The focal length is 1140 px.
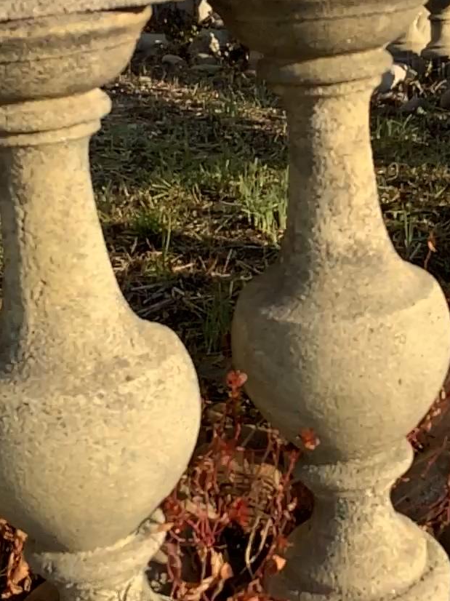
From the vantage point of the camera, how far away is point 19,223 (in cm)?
89

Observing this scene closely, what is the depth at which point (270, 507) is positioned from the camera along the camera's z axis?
1.15 metres

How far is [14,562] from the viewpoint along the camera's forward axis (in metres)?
1.14

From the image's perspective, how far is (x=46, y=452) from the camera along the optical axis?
892 mm

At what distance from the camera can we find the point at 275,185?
2.18m

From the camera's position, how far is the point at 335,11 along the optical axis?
0.90m

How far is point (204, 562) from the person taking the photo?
44.8 inches

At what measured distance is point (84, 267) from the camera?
91 cm

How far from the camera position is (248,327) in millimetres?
1007
